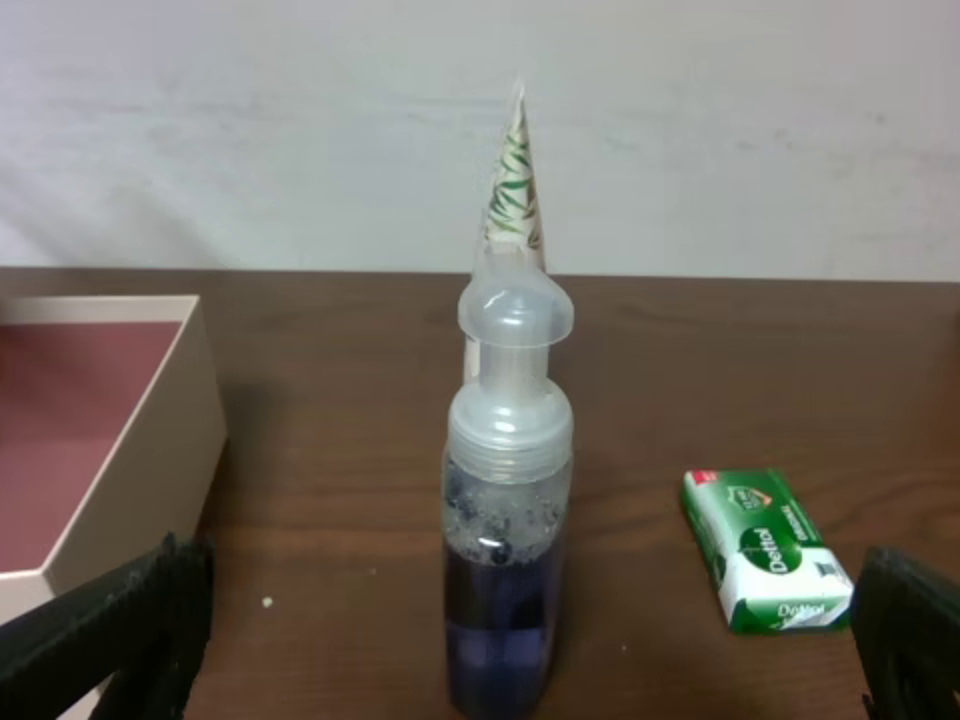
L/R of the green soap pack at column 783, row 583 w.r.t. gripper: right
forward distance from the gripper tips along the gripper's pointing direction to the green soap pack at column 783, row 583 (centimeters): 14.4
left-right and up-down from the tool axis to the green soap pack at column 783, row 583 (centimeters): right: 10.9; down: 13.5
